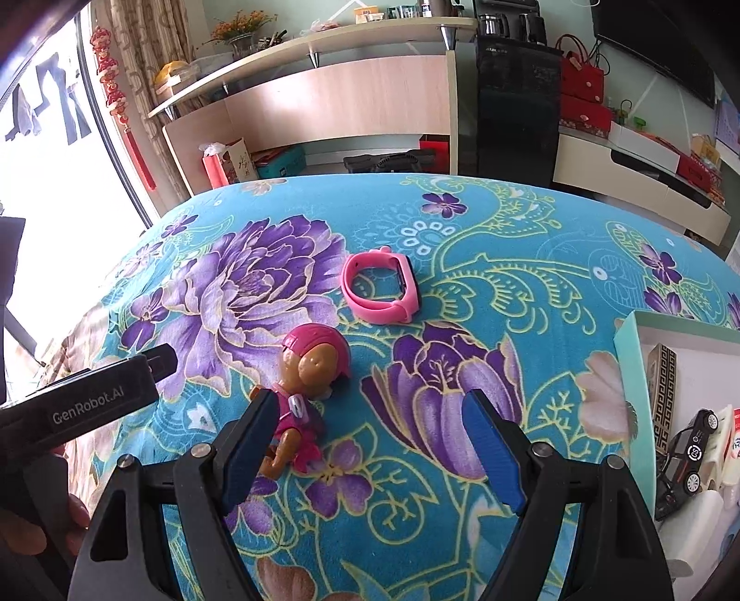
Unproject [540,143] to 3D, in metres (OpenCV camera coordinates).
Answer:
(0.669, -0.681, 0.799)

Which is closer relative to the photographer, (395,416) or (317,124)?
(395,416)

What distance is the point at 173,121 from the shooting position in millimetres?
847

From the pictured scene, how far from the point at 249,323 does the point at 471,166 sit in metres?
1.303

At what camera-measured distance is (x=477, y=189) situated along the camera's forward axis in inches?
10.23

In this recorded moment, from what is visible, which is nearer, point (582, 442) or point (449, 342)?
point (582, 442)

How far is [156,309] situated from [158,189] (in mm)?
1313

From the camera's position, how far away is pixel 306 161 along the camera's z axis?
1.516 m

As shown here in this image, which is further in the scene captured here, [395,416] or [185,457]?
[395,416]

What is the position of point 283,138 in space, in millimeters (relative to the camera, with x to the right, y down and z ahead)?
(-456, -963, 1255)

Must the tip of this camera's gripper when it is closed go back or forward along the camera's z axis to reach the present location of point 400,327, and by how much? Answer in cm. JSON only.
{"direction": "forward", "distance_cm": 4.8}

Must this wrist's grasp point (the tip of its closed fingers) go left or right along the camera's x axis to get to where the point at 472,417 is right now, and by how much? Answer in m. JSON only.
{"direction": "right", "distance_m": 0.040}

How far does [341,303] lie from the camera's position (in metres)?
0.196

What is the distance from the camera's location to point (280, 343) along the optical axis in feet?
0.595

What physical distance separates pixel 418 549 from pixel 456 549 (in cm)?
1.8

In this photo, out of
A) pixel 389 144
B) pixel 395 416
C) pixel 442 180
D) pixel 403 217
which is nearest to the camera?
pixel 395 416

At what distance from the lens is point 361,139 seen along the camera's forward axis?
1.327 m

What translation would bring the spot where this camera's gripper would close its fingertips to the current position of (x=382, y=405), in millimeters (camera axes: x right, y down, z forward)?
(6, 10, 17)

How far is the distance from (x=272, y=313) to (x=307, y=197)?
6.82 inches

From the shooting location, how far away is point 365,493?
117 mm

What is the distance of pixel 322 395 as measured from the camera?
14.3 centimetres

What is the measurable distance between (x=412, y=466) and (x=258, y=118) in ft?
5.454

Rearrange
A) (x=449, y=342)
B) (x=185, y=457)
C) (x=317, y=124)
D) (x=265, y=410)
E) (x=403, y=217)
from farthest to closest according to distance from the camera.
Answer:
(x=317, y=124), (x=403, y=217), (x=449, y=342), (x=265, y=410), (x=185, y=457)

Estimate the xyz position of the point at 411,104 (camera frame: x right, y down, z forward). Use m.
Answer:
(0.188, -0.942, 0.978)

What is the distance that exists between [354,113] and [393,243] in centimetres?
124.2

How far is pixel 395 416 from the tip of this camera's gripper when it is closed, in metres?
0.023

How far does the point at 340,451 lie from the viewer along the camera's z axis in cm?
13.3
